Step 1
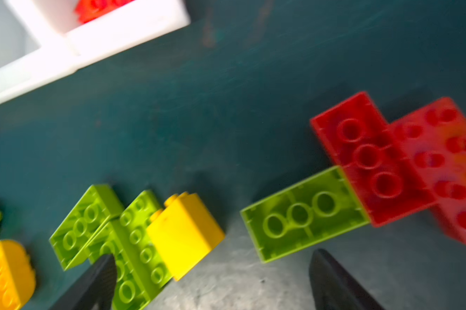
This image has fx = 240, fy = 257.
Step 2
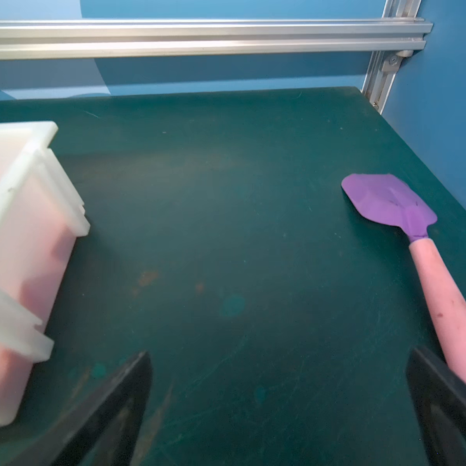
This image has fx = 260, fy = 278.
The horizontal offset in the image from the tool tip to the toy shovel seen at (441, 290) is 0.12 m right.
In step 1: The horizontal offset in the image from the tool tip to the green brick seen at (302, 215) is 0.06 m right.
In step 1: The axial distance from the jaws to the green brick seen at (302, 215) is 0.05 m.
